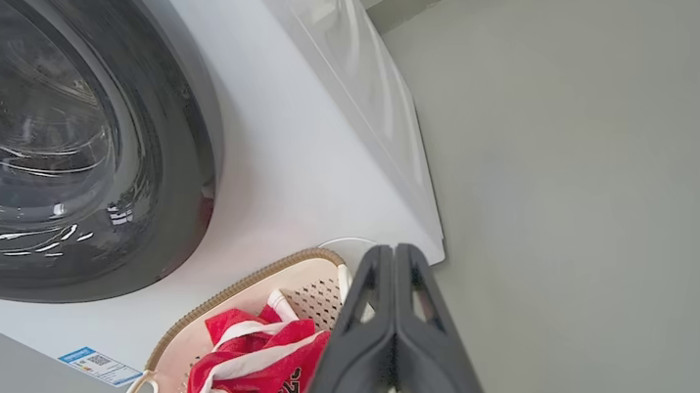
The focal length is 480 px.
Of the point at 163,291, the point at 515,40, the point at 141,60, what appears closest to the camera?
the point at 141,60

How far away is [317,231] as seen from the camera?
1.847 ft

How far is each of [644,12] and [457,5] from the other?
1.497ft

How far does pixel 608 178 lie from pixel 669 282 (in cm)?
16.5

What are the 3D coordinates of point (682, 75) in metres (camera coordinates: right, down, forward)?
(0.452, -0.165, 0.630)

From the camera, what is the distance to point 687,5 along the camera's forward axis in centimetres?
71.7

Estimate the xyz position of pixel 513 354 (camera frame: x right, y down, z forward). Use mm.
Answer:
(177, 172, 503)

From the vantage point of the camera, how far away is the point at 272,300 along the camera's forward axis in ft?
1.971

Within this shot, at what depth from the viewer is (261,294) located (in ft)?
1.992

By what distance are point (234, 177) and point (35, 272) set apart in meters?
0.271

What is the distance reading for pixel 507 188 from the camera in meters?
0.667

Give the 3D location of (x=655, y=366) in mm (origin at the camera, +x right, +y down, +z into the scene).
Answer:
(284, 158, 420)

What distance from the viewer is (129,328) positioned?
2.240 feet

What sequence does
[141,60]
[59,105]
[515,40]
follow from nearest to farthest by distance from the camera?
[141,60]
[59,105]
[515,40]

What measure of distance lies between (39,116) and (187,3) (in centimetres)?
23.3

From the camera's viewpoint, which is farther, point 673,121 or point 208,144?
point 673,121

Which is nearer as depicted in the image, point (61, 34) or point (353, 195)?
point (61, 34)

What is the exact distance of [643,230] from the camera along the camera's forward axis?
0.517m

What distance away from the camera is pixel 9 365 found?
1.122 metres

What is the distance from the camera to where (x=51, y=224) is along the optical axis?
556mm

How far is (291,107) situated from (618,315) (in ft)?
1.270

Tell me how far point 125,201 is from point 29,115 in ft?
0.432

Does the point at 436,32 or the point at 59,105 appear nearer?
the point at 59,105
